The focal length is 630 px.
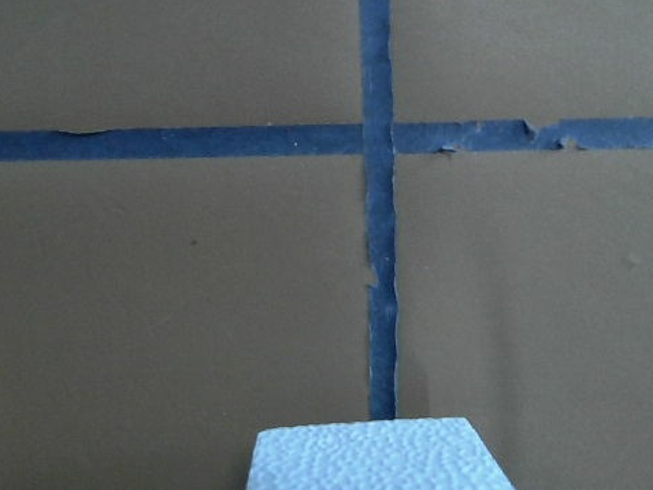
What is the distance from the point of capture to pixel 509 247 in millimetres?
204

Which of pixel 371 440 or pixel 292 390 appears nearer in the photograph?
pixel 371 440

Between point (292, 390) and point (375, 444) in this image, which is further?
point (292, 390)

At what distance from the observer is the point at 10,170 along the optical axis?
20.4 cm

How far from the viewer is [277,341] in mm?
204

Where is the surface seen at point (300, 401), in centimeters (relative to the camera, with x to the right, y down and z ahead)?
(-0.8, 5.0, 20.5)

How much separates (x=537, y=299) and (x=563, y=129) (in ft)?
0.18

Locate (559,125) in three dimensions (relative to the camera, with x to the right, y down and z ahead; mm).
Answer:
(75, -39, 203)

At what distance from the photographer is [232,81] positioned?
203mm

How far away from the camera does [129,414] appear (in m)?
0.20

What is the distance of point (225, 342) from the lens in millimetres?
205

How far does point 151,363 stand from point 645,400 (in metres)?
0.16

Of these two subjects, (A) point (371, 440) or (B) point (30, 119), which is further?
(B) point (30, 119)

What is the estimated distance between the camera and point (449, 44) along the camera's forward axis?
20.3cm

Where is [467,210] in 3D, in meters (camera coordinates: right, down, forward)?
(0.045, -0.011, 0.204)

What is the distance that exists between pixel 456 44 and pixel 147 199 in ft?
0.37

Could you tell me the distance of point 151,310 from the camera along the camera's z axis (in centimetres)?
20.5

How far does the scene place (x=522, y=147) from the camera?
20.3 centimetres

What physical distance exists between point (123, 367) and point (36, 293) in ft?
0.12

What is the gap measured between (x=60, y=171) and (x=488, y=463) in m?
0.15

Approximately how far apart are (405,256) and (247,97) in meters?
0.07
